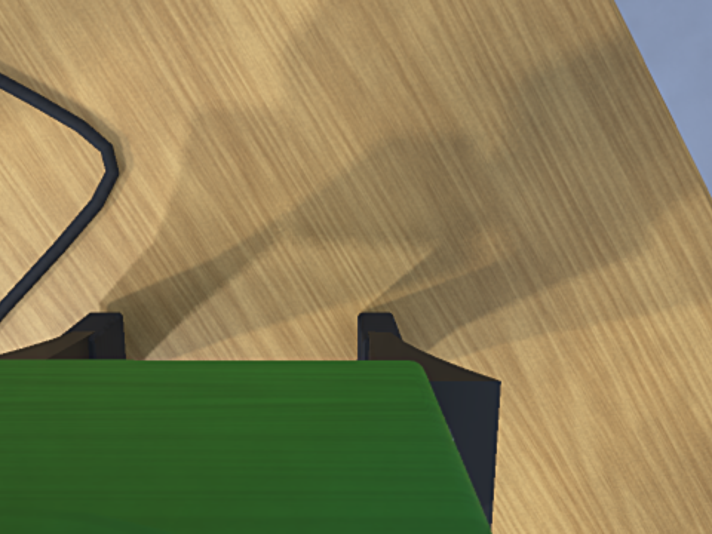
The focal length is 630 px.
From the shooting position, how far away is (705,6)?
2.864ft

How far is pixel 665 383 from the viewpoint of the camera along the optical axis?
0.17 meters

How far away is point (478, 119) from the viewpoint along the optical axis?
0.16m

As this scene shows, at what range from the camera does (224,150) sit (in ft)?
0.51

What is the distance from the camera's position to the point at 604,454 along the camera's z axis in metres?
0.18

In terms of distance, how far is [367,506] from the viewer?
0.198 feet

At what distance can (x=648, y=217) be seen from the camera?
6.39 inches

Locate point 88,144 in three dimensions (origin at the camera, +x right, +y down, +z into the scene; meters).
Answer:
(-0.067, -0.031, 0.156)

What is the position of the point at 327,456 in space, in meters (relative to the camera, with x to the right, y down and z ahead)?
(-0.003, 0.021, 0.069)

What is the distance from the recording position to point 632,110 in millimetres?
156

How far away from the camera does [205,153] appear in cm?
15.7

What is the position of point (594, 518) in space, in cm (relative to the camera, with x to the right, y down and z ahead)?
(6.6, 7.0, 18.1)
